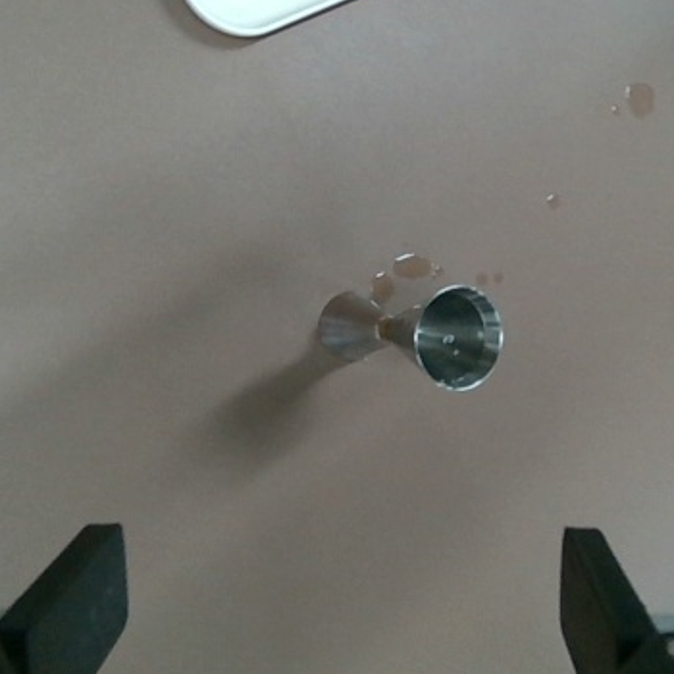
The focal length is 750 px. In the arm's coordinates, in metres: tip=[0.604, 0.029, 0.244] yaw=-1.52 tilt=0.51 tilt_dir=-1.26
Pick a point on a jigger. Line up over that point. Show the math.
Jigger: pixel (451, 337)
Where the gripper would land: (141, 434)
Error right in the picture ~ 0.127 m
Error up in the picture ~ 0.047 m
Picture right, in the arm's axes = (cos(yaw), sin(yaw)) = (cos(-1.52), sin(-1.52)) = (0.051, -0.999)
Picture up, in the arm's axes = (-sin(yaw), cos(yaw)) = (0.999, 0.051)
Move = error right * picture right + error up * picture up = 0.127 * (0.051, -0.999) + 0.047 * (0.999, 0.051) = (0.053, -0.124) m
Target = tip + move = (0.604, 0.029) + (0.053, -0.124) = (0.657, -0.095) m
Length of the move = sqrt(0.053**2 + (-0.124)**2) = 0.135 m
Lined up before moving (within 0.02 m)? 0.135 >= 0.02, so no
